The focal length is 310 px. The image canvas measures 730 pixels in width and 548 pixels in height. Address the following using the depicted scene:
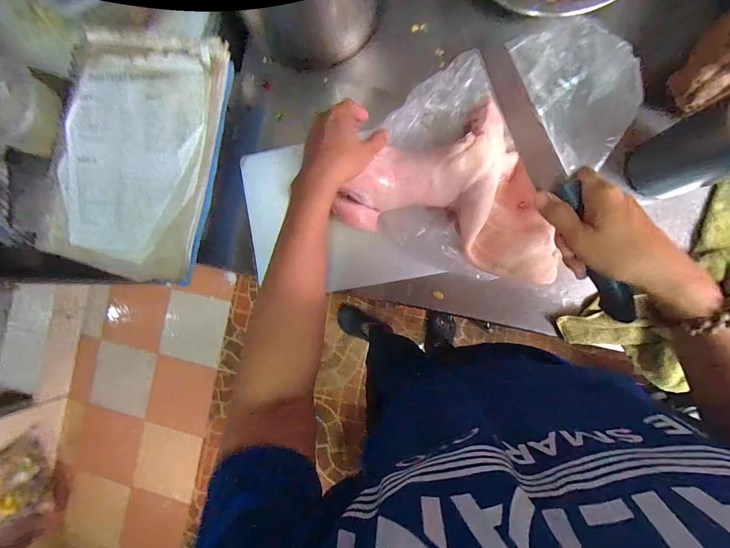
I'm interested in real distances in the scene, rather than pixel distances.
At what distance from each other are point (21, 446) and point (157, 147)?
60.33 inches

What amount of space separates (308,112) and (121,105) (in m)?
0.255

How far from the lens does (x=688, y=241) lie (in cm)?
38.5

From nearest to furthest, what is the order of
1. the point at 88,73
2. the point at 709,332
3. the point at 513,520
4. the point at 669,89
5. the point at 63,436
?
1. the point at 513,520
2. the point at 709,332
3. the point at 669,89
4. the point at 88,73
5. the point at 63,436

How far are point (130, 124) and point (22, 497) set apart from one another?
4.993ft

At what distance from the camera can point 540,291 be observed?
40.7cm

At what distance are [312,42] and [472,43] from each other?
0.234 m

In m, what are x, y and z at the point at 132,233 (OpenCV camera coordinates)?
(-0.318, -0.055, 0.419)

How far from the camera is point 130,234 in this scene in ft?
1.376

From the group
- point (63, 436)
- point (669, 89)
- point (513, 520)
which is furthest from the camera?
point (63, 436)

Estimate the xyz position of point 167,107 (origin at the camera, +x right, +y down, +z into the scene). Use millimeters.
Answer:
(-260, -219, 404)

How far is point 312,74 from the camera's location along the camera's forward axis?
48.0 cm

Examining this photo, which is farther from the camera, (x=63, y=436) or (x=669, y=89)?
(x=63, y=436)

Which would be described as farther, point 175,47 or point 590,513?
point 175,47

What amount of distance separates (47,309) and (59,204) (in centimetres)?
137.0

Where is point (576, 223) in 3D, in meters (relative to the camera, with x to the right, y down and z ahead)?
(0.177, -0.042, 0.257)

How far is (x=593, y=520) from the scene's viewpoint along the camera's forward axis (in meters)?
0.152

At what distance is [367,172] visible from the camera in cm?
35.9

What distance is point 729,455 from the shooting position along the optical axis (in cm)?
17.0

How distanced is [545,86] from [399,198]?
0.709 ft

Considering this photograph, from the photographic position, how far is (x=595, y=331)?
38.5cm

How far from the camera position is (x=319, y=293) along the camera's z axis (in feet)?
0.937

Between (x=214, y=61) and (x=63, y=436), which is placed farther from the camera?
(x=63, y=436)
